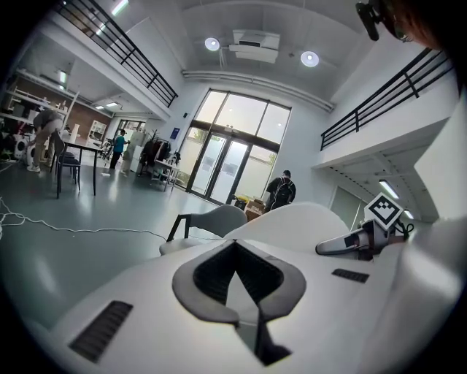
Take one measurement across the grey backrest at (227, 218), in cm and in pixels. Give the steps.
Real size ~ 36.5 cm
Edge pixels: (199, 227), (244, 214)
Size in the image = sqrt((244 - 199)**2 + (227 - 214)**2) = 47 px
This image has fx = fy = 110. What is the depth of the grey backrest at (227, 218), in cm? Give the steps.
Depth = focal length * real size / size in the image = 110 * 36.5 / 47 = 85.4 cm
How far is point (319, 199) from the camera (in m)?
2.938
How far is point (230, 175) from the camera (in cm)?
363.6
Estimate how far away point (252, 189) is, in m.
3.511
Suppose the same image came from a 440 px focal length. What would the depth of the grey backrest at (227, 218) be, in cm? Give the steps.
Depth = focal length * real size / size in the image = 440 * 36.5 / 47 = 341.7 cm
